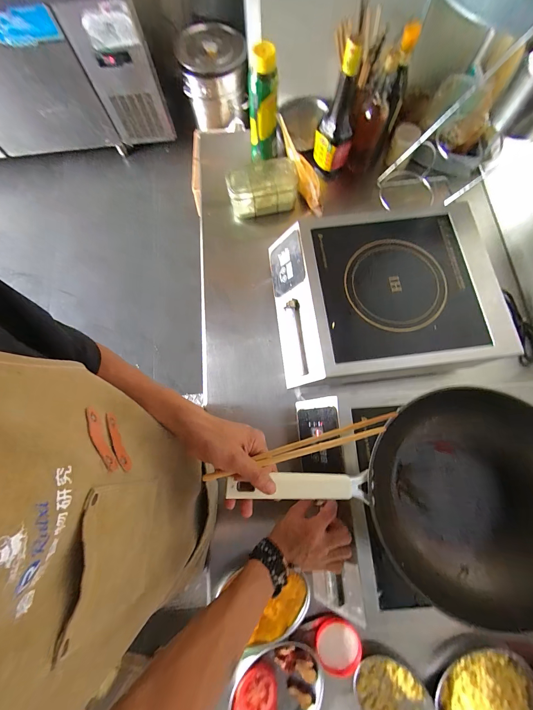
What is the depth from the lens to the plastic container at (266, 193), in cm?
73.9
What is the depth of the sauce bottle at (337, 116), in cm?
68.7
